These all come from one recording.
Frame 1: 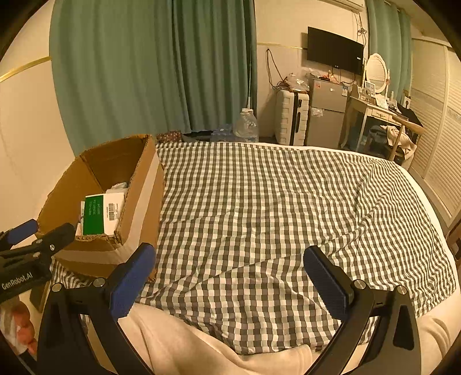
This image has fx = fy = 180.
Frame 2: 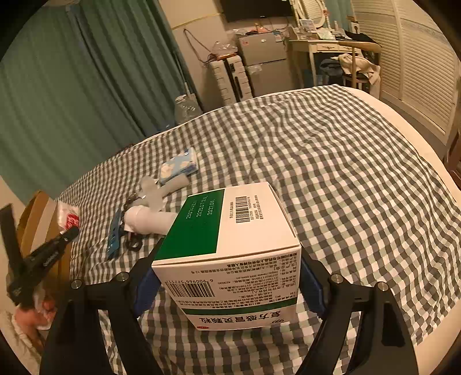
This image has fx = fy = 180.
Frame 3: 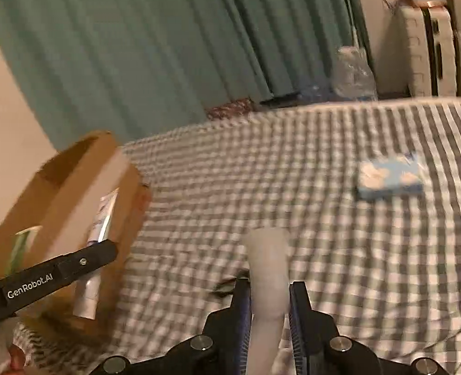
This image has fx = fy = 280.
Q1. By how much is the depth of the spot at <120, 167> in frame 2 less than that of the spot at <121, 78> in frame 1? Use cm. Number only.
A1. 39.4

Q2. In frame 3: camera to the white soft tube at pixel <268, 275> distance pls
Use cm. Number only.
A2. 12.1

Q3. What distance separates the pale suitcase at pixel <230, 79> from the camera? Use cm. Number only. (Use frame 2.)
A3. 127.6

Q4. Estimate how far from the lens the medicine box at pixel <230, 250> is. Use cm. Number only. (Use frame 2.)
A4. 8.0

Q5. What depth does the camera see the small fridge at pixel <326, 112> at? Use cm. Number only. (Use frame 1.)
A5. 139.3

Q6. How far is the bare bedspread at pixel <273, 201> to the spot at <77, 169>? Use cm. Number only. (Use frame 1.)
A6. 46.1

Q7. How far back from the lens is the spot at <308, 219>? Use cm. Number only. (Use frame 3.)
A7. 28.7

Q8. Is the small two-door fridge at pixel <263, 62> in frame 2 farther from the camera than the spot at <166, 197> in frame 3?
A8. yep

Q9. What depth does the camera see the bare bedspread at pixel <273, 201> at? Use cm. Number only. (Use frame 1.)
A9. 37.6

